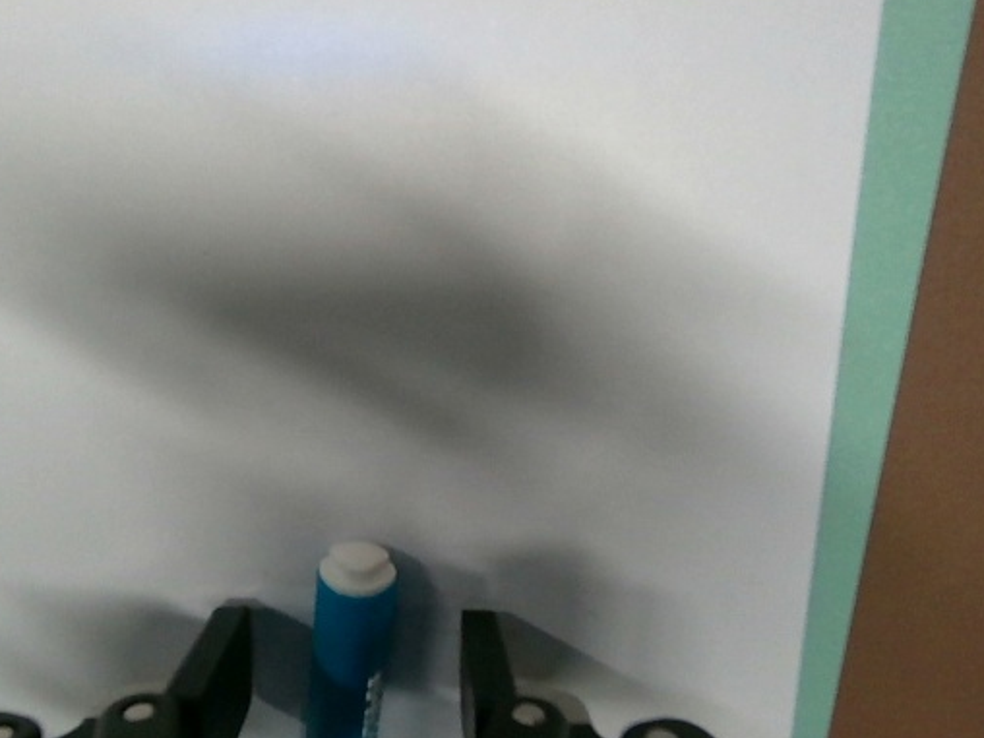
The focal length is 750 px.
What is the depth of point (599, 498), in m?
0.150
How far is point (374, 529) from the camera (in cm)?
15.3
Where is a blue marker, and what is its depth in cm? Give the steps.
Pixel: (355, 599)
Edge pixels: (310, 690), (380, 696)
Size in the image = √((380 - 310)² + (696 - 690)²) = 70 px
Physical size ≈ 1.4 cm
Distance = focal length × physical size / size in the image = 750 × 1.4 / 70 = 15.0 cm
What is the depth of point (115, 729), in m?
0.112
